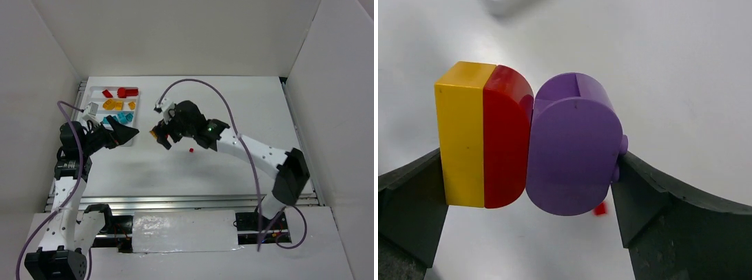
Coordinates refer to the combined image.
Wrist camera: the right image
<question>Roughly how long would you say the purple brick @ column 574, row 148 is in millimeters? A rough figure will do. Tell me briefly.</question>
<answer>67 mm.</answer>
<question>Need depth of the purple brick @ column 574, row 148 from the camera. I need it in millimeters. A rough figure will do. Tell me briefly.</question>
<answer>Somewhere near 112 mm.</answer>
